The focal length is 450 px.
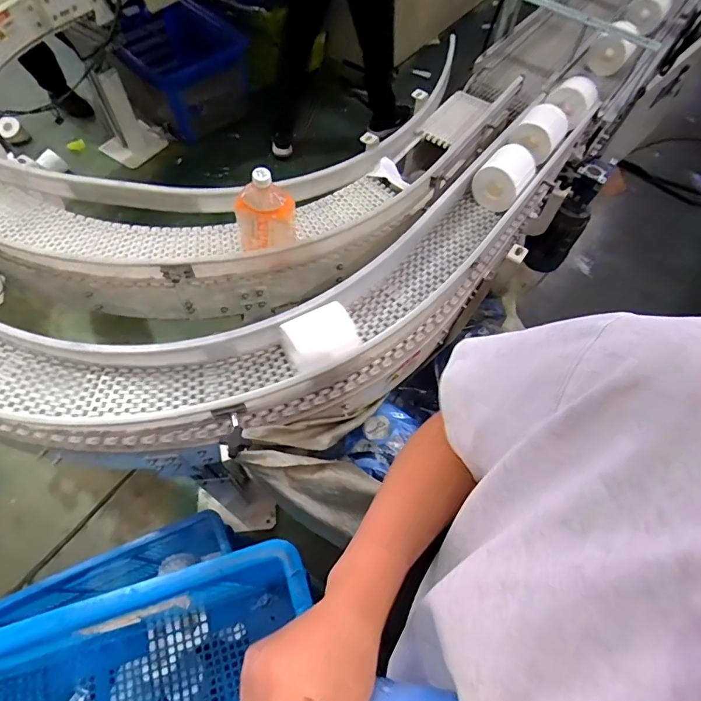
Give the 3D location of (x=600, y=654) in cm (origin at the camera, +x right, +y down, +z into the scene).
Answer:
(11.2, 13.6, 20.0)

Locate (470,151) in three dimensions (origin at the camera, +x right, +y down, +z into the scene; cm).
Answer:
(31.6, -52.6, 118.4)

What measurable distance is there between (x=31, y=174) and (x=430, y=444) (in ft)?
3.408

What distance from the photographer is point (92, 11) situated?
157.2 centimetres

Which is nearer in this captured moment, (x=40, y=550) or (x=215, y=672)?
(x=215, y=672)

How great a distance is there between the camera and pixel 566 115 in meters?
1.166

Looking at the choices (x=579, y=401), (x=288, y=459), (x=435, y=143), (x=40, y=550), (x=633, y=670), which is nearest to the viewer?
(x=633, y=670)

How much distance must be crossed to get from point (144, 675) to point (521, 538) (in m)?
0.876

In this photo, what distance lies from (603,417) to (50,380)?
85.5 centimetres

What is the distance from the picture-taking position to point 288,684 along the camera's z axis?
0.775 ft

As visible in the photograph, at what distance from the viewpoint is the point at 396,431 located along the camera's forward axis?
0.900 metres

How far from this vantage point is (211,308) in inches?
38.02

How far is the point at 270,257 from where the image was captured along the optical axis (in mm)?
889

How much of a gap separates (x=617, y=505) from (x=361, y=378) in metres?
0.615

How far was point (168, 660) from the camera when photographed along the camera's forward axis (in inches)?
32.84

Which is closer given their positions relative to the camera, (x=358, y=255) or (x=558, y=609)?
(x=558, y=609)

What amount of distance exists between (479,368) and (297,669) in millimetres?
243

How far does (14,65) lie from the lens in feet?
6.949

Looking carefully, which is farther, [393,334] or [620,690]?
[393,334]

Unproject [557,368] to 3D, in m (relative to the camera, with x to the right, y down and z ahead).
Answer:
(0.129, 0.011, 0.279)

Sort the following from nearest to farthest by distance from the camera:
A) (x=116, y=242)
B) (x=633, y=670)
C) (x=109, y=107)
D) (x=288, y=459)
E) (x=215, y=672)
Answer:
(x=633, y=670), (x=288, y=459), (x=215, y=672), (x=116, y=242), (x=109, y=107)

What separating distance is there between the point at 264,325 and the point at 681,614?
0.686m

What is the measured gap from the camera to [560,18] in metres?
1.201
